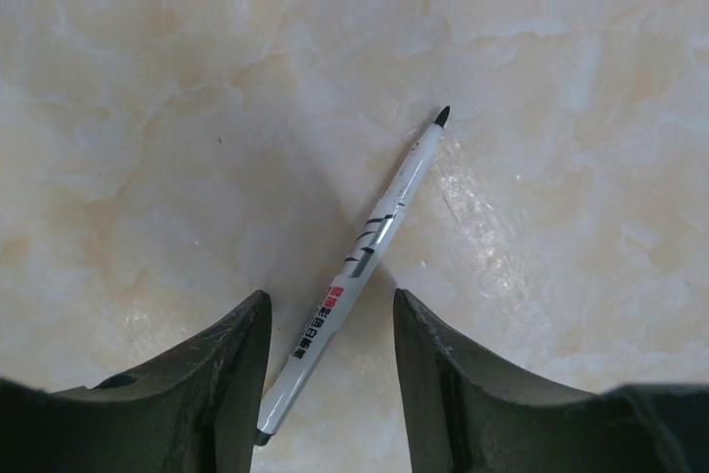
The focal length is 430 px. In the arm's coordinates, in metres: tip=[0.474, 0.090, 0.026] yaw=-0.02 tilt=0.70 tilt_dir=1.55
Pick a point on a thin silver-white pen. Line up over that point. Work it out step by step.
Thin silver-white pen: pixel (359, 256)
Where the gripper would land: (332, 298)
Offset right in the picture ≈ 0.009 m
Offset up in the picture ≈ 0.016 m
Picture right, in the arm's axes = (cos(yaw), sin(yaw)) = (cos(-0.02), sin(-0.02)) = (1.000, -0.020)
Picture up, in the arm's axes = (-sin(yaw), cos(yaw)) = (0.020, 1.000)
Move = offset right · picture right + offset up · picture up = 0.009 · (1.000, -0.020) + 0.016 · (0.020, 1.000) = (0.009, 0.016) m
Target = tip + move = (0.474, 0.090) + (0.009, 0.016) = (0.483, 0.106) m
Distance to move = √(0.009² + 0.016²) = 0.018 m
Lined up before moving (within 0.02 m)? 0.018 < 0.02, so yes
